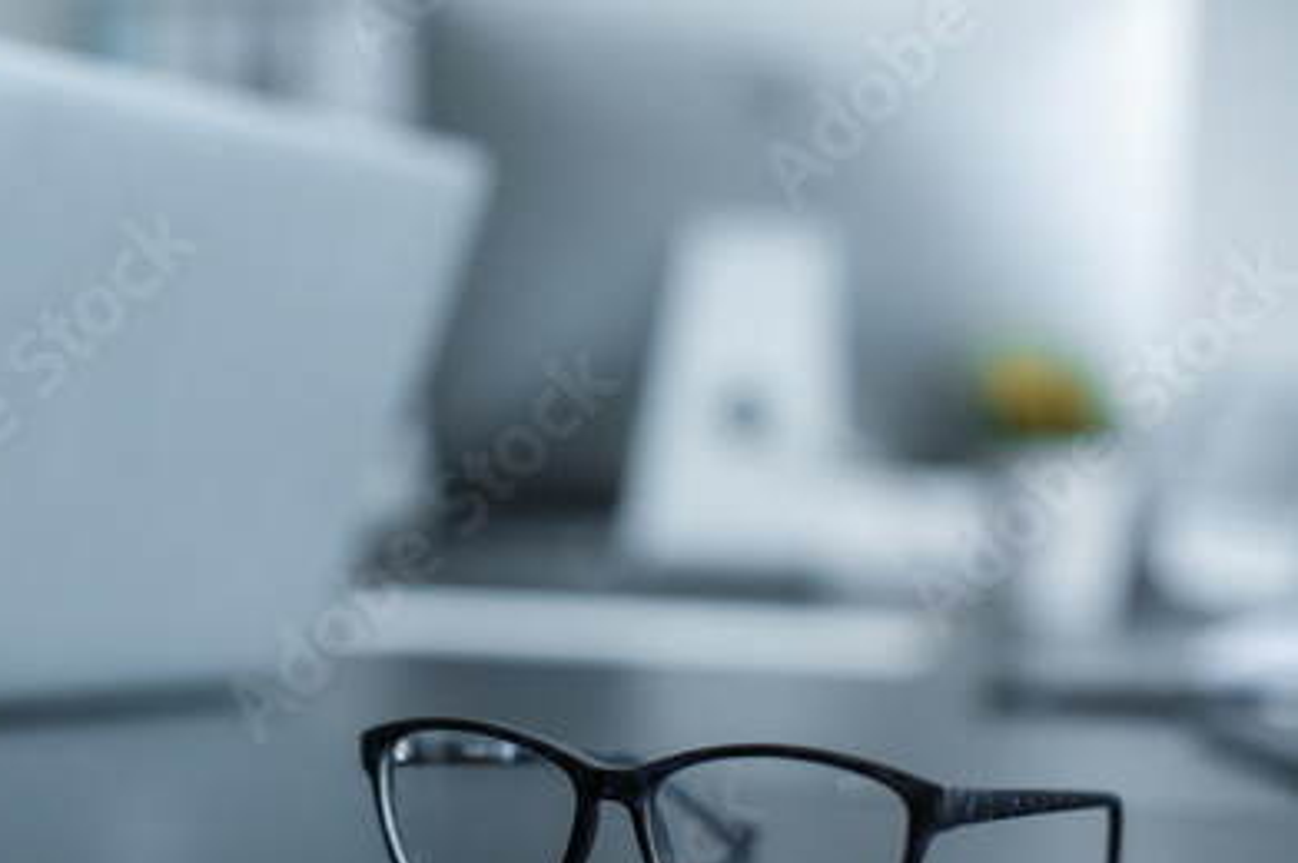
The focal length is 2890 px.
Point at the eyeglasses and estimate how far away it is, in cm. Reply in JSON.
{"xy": [695, 838], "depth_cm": 78.1}
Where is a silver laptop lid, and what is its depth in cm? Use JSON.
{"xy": [87, 383], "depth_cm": 101.0}
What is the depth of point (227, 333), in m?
1.06
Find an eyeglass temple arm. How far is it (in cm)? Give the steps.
Pixel: (1037, 804)
Endpoints: (944, 798), (1123, 828)
Apparent size = sqrt((1123 - 944)**2 + (828 - 798)**2) = 181 px
Physical size ~ 4.1 cm
Depth = focal length * physical size / apparent size = 2890 * 4.1 / 181 = 65.5 cm
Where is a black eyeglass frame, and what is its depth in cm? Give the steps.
Pixel: (655, 771)
Endpoints: (376, 804), (1120, 838)
Apparent size = sqrt((1120 - 376)**2 + (838 - 804)**2) = 745 px
Physical size ~ 17.1 cm
Depth = focal length * physical size / apparent size = 2890 * 17.1 / 745 = 66.3 cm
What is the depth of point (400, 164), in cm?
110.0
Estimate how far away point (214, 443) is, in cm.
108.4
